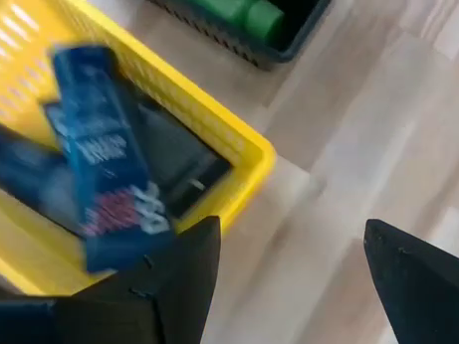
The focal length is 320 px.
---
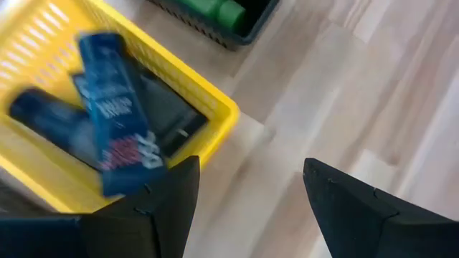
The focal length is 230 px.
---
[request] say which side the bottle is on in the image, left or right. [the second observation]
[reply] Left.
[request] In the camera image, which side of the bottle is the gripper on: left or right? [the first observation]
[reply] Right.
